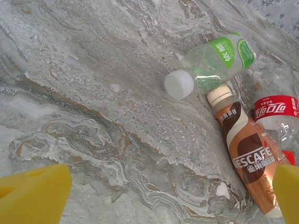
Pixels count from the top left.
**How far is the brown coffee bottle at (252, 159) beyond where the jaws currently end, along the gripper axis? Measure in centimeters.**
11.2 cm

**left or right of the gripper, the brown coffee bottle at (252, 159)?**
right

